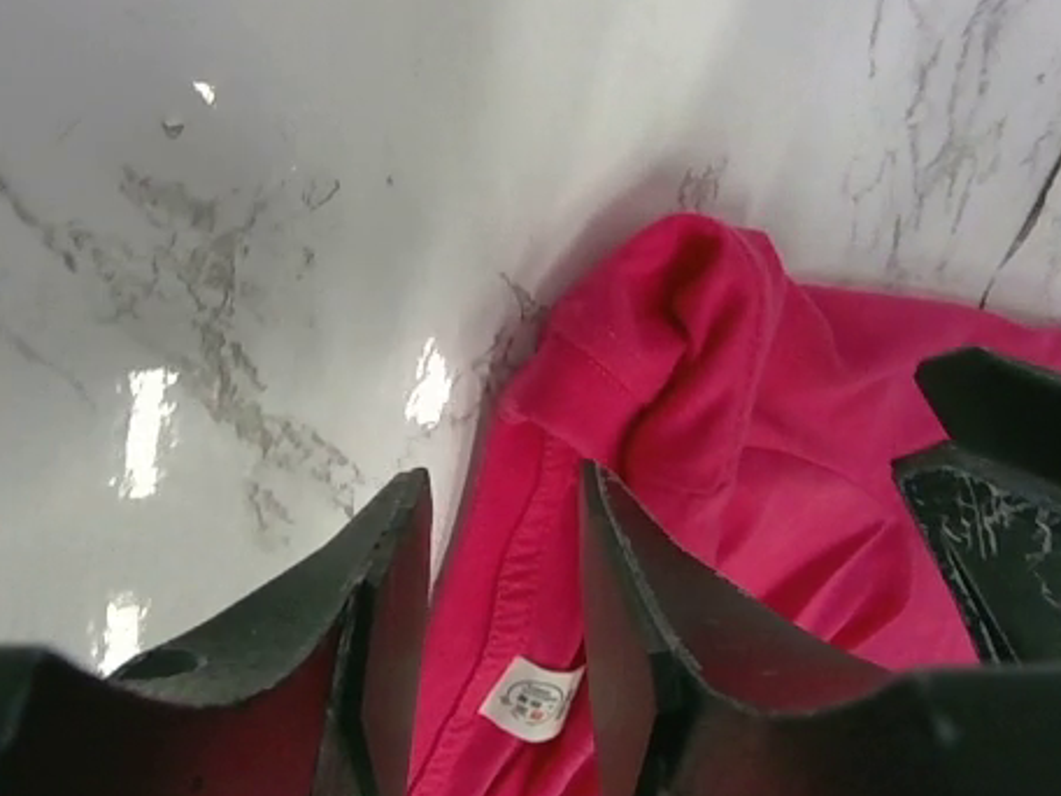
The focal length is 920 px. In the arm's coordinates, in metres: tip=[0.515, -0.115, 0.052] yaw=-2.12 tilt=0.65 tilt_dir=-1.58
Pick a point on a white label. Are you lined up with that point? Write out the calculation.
White label: at (529, 701)
Going straight down, the gripper lands at: (399, 385)
Offset right in the picture ≈ 0.024 m
Offset up in the picture ≈ -0.101 m
Picture right, in the arm's axes = (cos(yaw), sin(yaw)) = (cos(-2.12), sin(-2.12)) = (-0.522, -0.853)
Picture up, in the arm's axes = (-sin(yaw), cos(yaw)) = (0.853, -0.522)
Move = offset right × picture right + offset up × picture up = 0.024 × (-0.522, -0.853) + (-0.101) × (0.853, -0.522) = (-0.099, 0.032) m
Goal = tip + move = (0.515, -0.115) + (-0.099, 0.032) = (0.416, -0.083) m
Distance to move = √((-0.099)² + 0.032²) = 0.104 m
Lined up (within 0.02 m)? 0.104 ≥ 0.02, so no
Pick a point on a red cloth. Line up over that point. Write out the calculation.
Red cloth: at (787, 471)
Going straight down, the gripper lands at: (399, 385)
Offset right in the picture ≈ 0.109 m
Offset up in the picture ≈ -0.063 m
Picture right, in the arm's axes = (cos(yaw), sin(yaw)) = (cos(-2.12), sin(-2.12)) = (-0.522, -0.853)
Picture up, in the arm's axes = (-sin(yaw), cos(yaw)) = (0.853, -0.522)
Move = offset right × picture right + offset up × picture up = 0.109 × (-0.522, -0.853) + (-0.063) × (0.853, -0.522) = (-0.111, -0.060) m
Goal = tip + move = (0.515, -0.115) + (-0.111, -0.060) = (0.404, -0.175) m
Distance to move = √((-0.111)² + (-0.060)²) = 0.126 m
Already lined up (within 0.02 m)? 0.126 ≥ 0.02, so no
